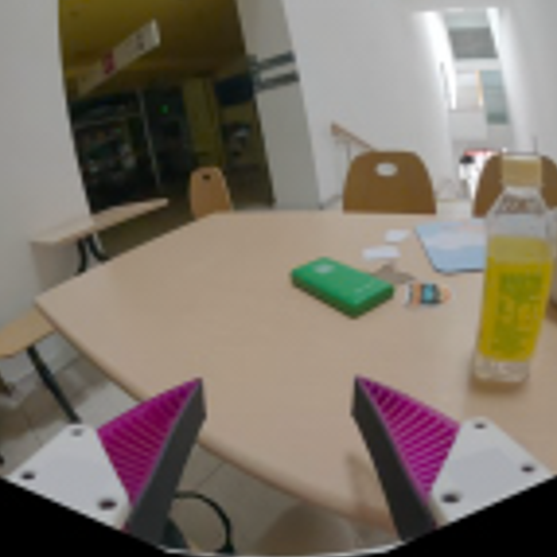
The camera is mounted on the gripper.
Query: Camera distance of the light wooden table at (270, 309)?
A: 0.42 m
B: 0.22 m
Result: A
Query: Camera distance of point (438, 173)?
A: 1.61 m
B: 6.12 m
C: 3.14 m
D: 11.95 m
Result: B
Query: Camera distance of point (305, 111)?
A: 6.30 m
B: 8.86 m
C: 3.19 m
D: 4.48 m
Result: C
Query: Camera distance of point (149, 188)?
A: 3.68 m
B: 7.54 m
C: 1.80 m
D: 0.88 m
Result: B
Query: Camera distance of point (426, 25)?
A: 5.26 m
B: 3.17 m
Result: A
Query: Camera distance of point (531, 103)?
A: 4.48 m
B: 16.31 m
C: 8.55 m
D: 2.35 m
Result: A
